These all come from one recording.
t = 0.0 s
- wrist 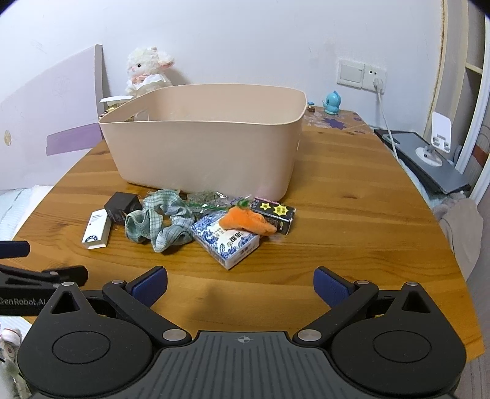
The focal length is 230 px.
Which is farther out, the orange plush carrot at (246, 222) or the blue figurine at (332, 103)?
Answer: the blue figurine
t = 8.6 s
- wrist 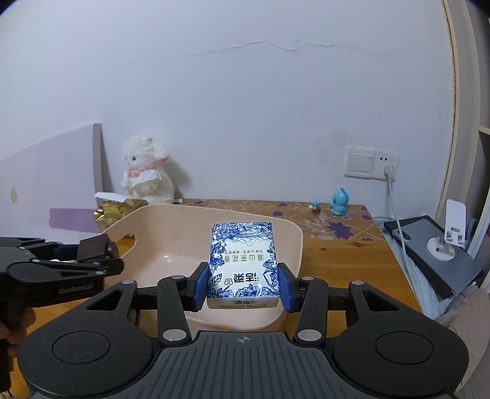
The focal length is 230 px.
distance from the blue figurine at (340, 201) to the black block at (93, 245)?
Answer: approximately 0.560 m
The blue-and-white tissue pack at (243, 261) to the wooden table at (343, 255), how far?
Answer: approximately 0.373 m
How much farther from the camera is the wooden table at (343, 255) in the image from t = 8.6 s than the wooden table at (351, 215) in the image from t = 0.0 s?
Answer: 0.153 m
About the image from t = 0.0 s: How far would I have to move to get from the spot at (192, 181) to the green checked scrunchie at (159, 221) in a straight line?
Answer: approximately 0.078 m
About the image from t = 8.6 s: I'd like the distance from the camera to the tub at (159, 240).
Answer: approximately 0.436 m
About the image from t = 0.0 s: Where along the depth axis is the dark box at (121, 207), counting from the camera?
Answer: approximately 0.262 m
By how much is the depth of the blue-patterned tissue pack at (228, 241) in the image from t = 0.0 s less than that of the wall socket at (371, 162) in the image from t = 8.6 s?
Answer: 0.348 m
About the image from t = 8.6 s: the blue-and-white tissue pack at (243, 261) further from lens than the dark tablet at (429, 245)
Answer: no
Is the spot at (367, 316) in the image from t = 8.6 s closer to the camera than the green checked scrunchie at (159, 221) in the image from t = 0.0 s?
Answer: yes
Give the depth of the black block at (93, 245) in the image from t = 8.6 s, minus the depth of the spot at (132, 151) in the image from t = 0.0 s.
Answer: -0.069 m
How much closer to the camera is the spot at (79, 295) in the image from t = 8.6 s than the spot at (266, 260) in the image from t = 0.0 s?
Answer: 0.102 m
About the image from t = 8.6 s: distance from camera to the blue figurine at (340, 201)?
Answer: approximately 0.572 m
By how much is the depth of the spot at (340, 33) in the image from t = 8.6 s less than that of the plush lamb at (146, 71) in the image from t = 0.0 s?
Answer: 0.094 m
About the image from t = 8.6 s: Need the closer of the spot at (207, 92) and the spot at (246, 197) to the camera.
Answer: the spot at (207, 92)
